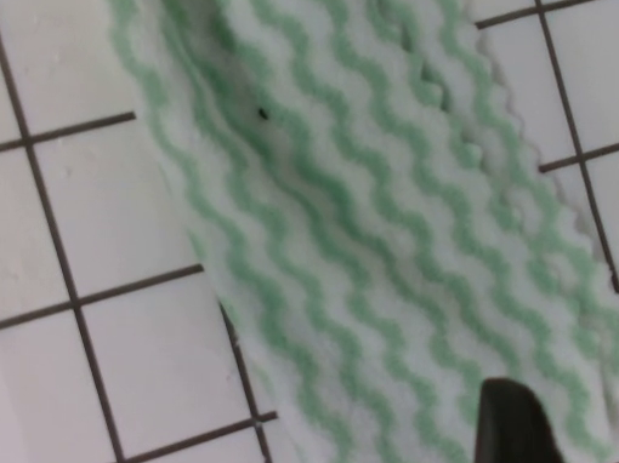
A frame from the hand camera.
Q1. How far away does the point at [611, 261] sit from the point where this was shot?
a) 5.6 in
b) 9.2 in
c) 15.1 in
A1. b

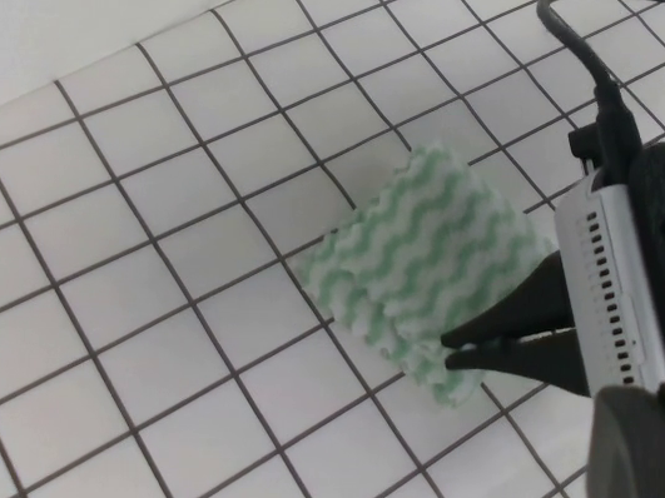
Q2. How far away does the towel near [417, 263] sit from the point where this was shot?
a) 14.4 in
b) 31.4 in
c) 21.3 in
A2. a

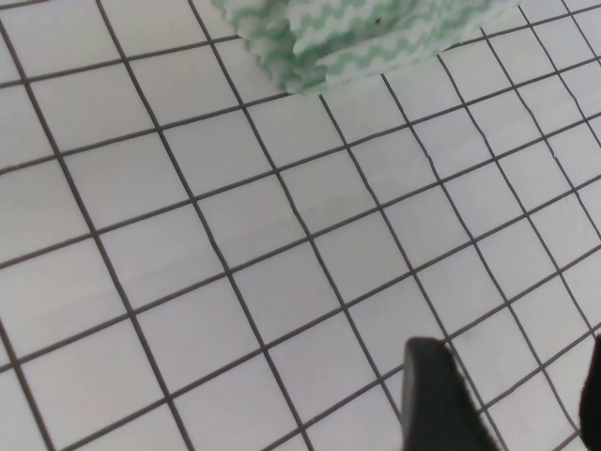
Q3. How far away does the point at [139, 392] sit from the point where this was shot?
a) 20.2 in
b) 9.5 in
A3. b

